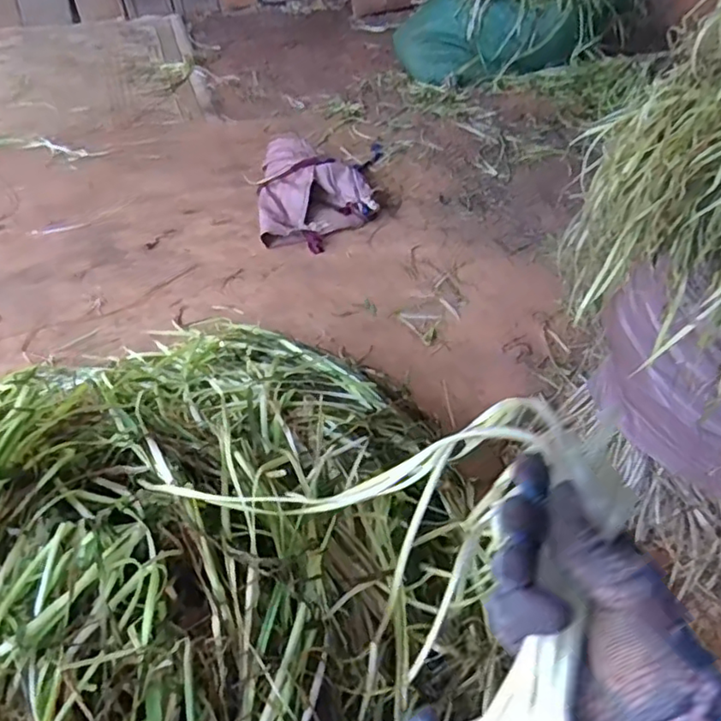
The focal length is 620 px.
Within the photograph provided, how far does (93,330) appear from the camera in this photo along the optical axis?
121.1 centimetres

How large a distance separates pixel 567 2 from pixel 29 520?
2198 millimetres

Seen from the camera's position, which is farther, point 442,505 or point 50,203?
point 50,203

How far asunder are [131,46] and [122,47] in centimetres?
3.6

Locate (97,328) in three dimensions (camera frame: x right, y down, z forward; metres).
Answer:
(-0.517, -0.063, 1.216)

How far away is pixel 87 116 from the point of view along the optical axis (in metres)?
2.029

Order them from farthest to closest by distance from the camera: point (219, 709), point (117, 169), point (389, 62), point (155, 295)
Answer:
point (389, 62)
point (117, 169)
point (155, 295)
point (219, 709)

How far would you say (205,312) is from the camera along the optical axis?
1.244 meters

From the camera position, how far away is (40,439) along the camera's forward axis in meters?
0.618

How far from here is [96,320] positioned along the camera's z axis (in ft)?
4.032

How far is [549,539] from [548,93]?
2.044 meters

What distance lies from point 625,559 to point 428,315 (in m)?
0.967

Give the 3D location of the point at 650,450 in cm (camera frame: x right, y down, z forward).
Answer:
(41.5, 12.9, 88.8)

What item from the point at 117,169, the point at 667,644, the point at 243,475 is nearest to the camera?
the point at 667,644

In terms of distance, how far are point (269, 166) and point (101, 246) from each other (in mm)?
468

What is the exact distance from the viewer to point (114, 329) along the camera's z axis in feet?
3.991

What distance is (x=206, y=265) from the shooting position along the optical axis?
1.375 metres

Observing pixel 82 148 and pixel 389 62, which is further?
pixel 389 62

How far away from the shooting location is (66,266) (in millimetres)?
1350

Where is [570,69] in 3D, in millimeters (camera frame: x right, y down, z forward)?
(710, -982, 2094)

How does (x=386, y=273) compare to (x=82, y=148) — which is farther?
(x=82, y=148)

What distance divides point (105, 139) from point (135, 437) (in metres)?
1.533

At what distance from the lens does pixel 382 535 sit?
25.14 inches
